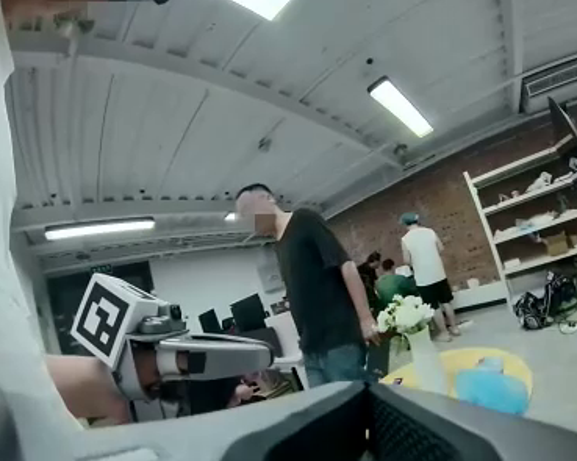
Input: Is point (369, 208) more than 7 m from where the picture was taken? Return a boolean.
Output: False
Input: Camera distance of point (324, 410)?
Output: Approx. 0.07 m
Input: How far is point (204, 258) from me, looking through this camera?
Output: Approx. 5.13 m
